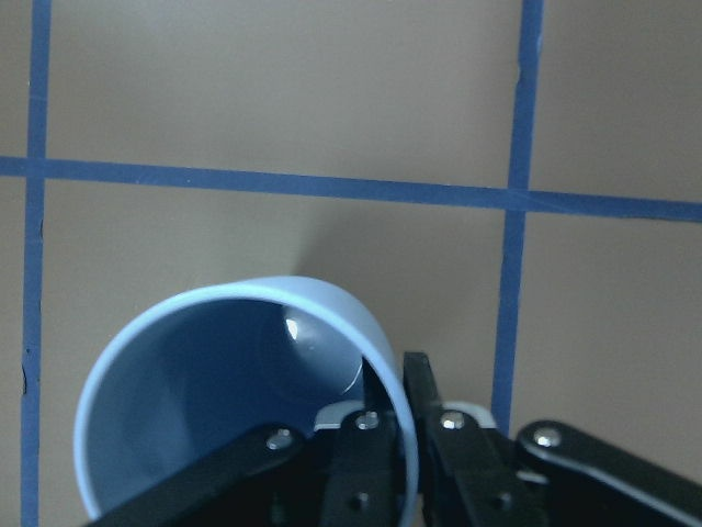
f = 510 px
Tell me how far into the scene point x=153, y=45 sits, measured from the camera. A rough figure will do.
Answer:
24 centimetres.
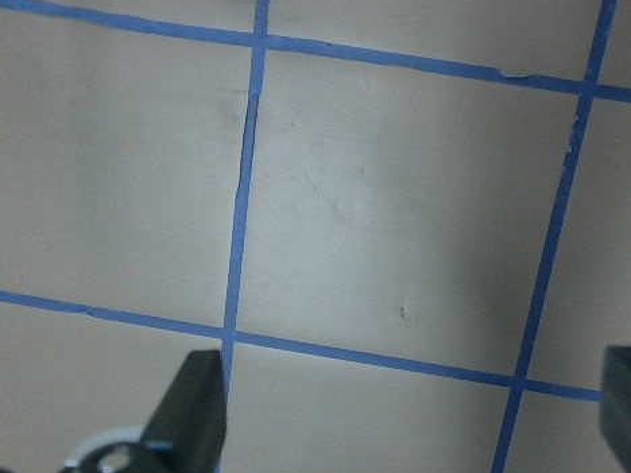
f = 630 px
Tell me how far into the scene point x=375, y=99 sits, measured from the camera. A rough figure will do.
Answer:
45 centimetres.
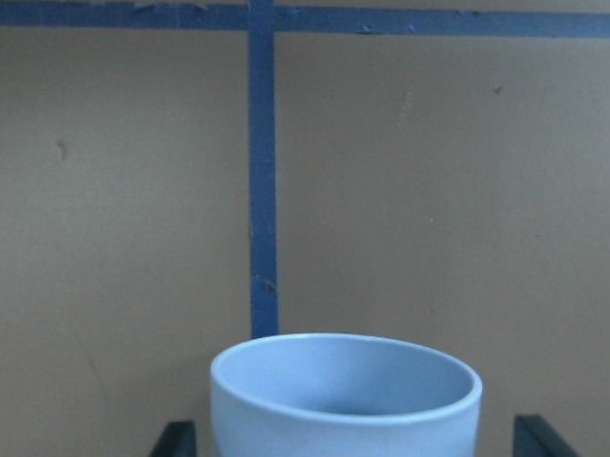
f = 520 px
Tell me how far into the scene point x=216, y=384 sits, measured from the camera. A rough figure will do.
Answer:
15 centimetres.
